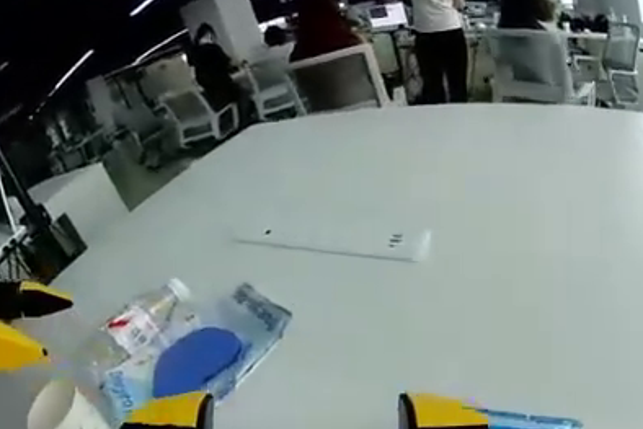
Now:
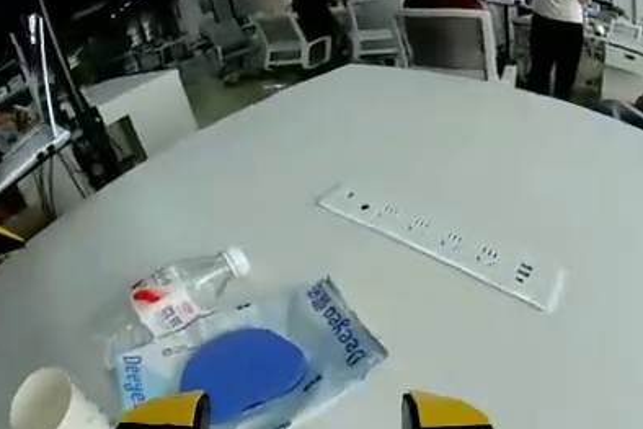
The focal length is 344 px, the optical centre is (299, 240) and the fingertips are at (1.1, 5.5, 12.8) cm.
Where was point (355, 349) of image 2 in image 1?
[270, 320]
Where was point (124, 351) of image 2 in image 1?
[109, 369]
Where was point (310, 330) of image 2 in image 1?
[238, 318]
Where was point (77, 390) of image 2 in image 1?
[79, 391]
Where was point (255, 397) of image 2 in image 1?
[208, 372]
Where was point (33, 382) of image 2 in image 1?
[44, 394]
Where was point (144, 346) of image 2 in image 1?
[123, 362]
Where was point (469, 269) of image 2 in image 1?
[351, 250]
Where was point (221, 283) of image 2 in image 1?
[170, 305]
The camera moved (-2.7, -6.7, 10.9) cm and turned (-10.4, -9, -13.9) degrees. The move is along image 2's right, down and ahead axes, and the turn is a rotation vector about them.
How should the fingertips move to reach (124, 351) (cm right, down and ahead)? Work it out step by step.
Match in image 1: (109, 369)
Lens distortion: significant, but it mostly cancels in the depth
Without the rotation = (109, 369) rotated by (10.4, 9, 13.9) degrees = (164, 258)
Shift in y = 258 - 351 = -93 px
Pixels from centre = 258 - 240 = 18 px
Depth = (focal length * move down - pixels from centre * move ahead) / shift = (344 * (-6.7) - 18 * 10.9) / (-93) = (-2304.8 - 196.2) / (-93) = -2501 / (-93) = 26.9 cm
Right of the camera: about -15.7 cm
Down from the camera: about 10.0 cm
From the fingertips = (right, down, depth) - fingertips = (-15.7, 10.0, 26.9) - (1.1, 5.5, 12.8) = (-16.8, 4.5, 14.1) cm
If I closed now, would that point be between the fingertips? no
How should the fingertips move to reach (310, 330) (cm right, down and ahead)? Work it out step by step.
Match in image 1: (238, 318)
Lens distortion: small
Without the rotation = (238, 318) rotated by (10.4, 9, 13.9) degrees = (284, 244)
Shift in y = 244 - 330 = -86 px
Pixels from centre = 244 - 240 = 4 px
Depth = (focal length * move down - pixels from centre * move ahead) / shift = (344 * (-6.7) - 4 * 10.9) / (-86) = (-2304.8 - 43.6) / (-86) = -2348.4 / (-86) = 27.3 cm
Right of the camera: about 0.9 cm
Down from the camera: about 7.3 cm
From the fingertips = (right, down, depth) - fingertips = (0.9, 7.3, 27.3) - (1.1, 5.5, 12.8) = (-0.2, 1.8, 14.5) cm
If I closed now, would that point be between the fingertips? no
